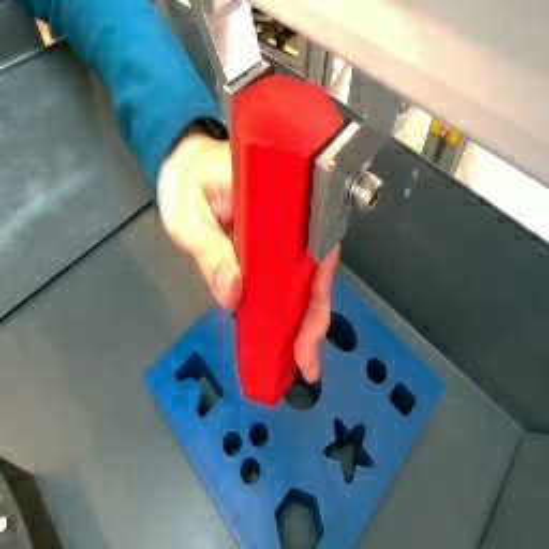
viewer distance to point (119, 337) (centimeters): 42.9
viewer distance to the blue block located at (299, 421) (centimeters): 33.3
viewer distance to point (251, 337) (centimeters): 18.3
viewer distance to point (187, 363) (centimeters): 36.6
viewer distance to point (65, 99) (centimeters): 44.2
